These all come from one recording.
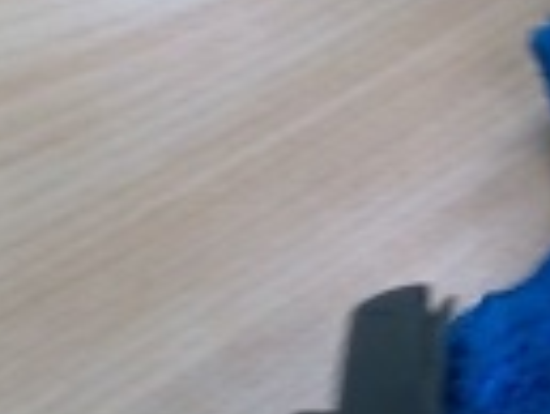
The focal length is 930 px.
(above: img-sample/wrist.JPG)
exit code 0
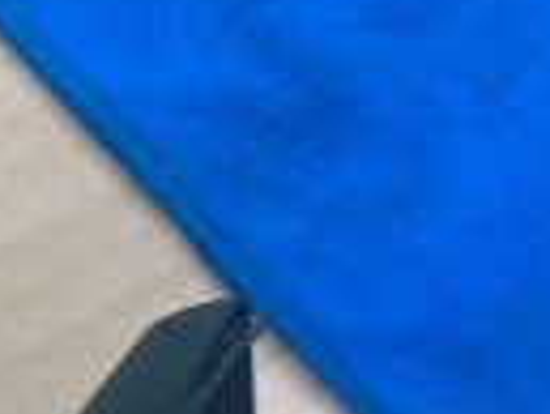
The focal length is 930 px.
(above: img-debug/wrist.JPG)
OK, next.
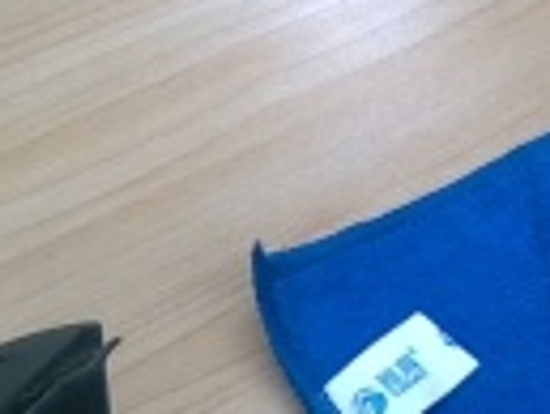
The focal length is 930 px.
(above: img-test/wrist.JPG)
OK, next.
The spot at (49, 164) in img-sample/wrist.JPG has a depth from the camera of 0.138 metres.
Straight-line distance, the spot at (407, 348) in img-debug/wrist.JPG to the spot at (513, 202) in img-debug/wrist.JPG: 0.040 metres.
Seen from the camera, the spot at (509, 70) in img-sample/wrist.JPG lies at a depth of 0.149 metres.
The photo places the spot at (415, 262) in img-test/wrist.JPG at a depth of 0.236 metres.
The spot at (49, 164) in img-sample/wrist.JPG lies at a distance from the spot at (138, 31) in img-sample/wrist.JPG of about 0.028 metres.
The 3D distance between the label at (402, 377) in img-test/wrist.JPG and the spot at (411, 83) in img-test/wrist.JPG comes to 0.104 metres.
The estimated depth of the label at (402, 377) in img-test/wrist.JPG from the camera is 0.214 metres.
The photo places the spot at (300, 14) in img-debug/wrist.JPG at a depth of 0.214 metres.
